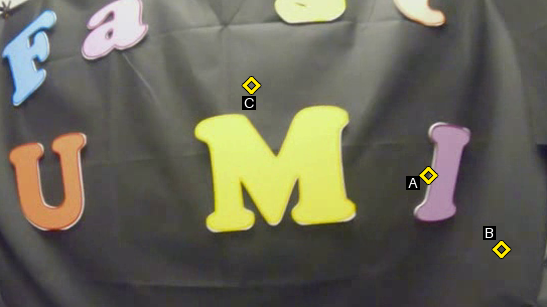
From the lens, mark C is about 76.3 centimetres away.
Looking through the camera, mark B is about 70.6 centimetres away.
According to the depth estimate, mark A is 76.2 centimetres from the camera.
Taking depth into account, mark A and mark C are 50.6 centimetres apart.
